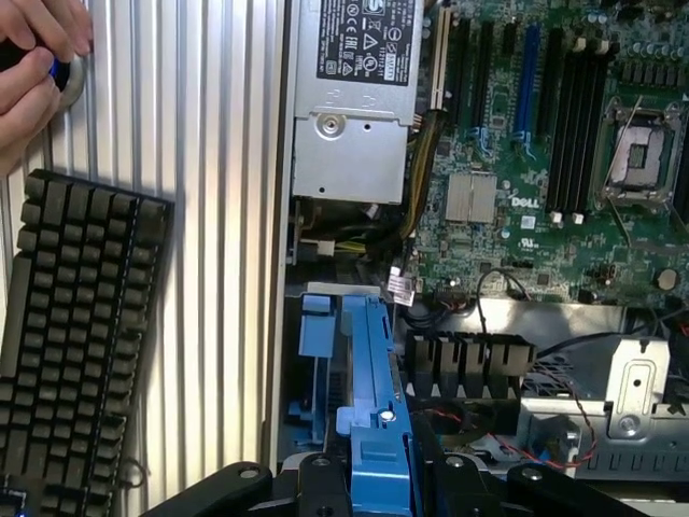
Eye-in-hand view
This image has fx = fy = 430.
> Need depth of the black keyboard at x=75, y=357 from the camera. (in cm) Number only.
37.7
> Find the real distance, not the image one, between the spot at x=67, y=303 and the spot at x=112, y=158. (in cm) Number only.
13.7
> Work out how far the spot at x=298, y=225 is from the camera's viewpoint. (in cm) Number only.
26.4
